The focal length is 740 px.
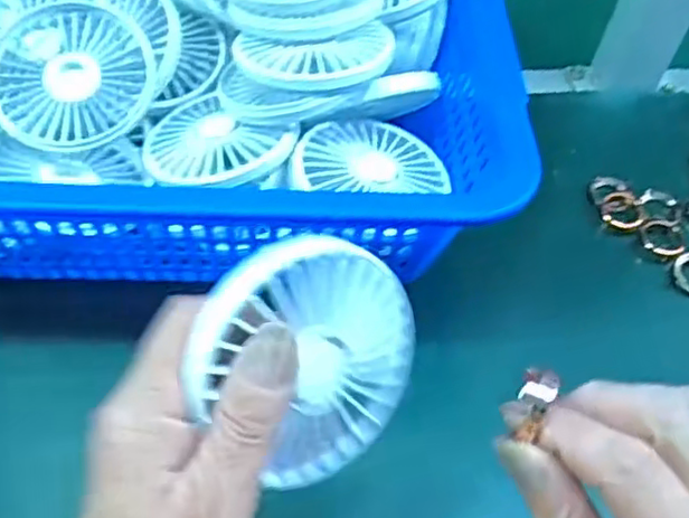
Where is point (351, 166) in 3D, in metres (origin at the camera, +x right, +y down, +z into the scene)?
(0.004, -0.050, 0.405)

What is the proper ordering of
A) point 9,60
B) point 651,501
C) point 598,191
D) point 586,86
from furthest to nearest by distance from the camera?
1. point 586,86
2. point 598,191
3. point 9,60
4. point 651,501

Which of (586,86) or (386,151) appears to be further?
(586,86)

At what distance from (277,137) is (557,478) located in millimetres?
241

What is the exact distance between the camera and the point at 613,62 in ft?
1.792

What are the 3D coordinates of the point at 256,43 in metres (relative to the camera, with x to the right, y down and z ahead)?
(-0.048, -0.119, 0.411)

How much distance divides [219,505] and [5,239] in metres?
0.224

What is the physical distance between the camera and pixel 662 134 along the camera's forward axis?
20.86 inches

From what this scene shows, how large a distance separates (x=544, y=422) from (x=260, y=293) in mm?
100

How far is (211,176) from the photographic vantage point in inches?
15.51

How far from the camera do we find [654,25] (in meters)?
0.514

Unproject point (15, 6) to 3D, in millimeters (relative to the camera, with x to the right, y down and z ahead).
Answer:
(-188, -144, 426)

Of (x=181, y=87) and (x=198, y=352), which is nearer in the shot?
(x=198, y=352)

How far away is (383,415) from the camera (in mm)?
283

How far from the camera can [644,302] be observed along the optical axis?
0.456m

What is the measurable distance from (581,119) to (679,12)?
9.2 centimetres

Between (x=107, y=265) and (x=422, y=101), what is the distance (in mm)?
204

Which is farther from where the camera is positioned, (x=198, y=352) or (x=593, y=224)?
(x=593, y=224)

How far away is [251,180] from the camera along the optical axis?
395 millimetres

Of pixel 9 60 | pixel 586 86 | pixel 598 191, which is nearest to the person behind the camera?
pixel 9 60

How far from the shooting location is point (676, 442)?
0.229m

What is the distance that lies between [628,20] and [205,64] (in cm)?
29.6

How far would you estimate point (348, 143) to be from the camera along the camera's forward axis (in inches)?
16.34
